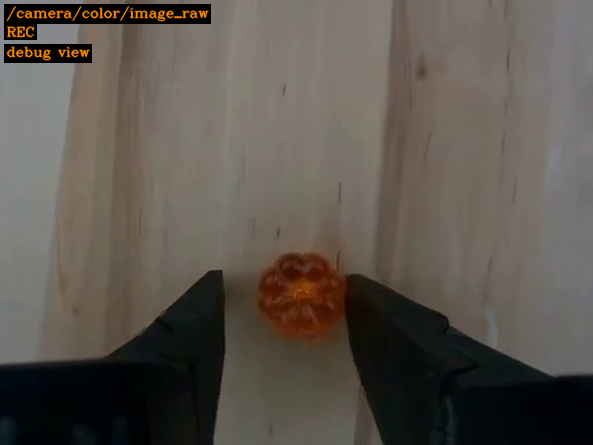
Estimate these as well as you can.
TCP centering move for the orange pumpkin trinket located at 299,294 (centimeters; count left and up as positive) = (0.2, 0.4)
